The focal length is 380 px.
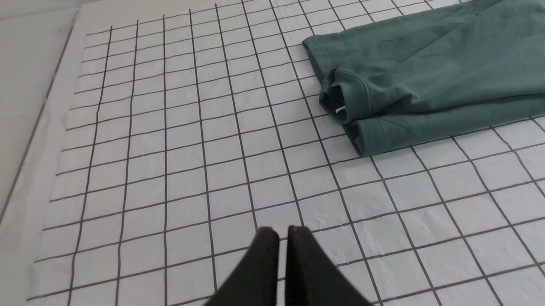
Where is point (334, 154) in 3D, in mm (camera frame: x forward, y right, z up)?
(440, 68, 3)

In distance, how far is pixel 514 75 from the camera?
1.432ft

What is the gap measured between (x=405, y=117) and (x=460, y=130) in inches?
2.53

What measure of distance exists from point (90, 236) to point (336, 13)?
485mm

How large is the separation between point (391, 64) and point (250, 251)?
0.439 metres

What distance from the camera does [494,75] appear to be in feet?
1.434

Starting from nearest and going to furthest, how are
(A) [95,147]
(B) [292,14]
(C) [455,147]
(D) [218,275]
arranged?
(D) [218,275] → (C) [455,147] → (A) [95,147] → (B) [292,14]

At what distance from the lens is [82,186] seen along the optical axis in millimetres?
458

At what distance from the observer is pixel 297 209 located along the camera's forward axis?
399 mm

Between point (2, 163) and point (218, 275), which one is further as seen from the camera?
point (2, 163)

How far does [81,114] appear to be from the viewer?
0.543 m

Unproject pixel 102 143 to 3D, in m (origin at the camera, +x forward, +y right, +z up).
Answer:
(0.501, -0.223, 0.018)

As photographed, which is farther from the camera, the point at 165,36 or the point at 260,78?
the point at 165,36

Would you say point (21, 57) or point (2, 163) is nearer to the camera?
point (2, 163)

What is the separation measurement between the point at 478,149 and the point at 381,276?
186 mm

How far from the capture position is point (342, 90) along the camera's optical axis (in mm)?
435

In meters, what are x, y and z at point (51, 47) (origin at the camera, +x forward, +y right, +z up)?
(0.696, -0.402, 0.199)

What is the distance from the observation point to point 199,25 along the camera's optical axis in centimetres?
65.6

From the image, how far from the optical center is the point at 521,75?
1.432ft

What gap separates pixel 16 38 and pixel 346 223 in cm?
73.0

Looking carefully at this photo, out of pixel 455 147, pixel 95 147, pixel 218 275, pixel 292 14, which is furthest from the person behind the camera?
pixel 292 14

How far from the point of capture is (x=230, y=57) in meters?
0.587

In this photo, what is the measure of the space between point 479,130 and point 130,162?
1.347 feet
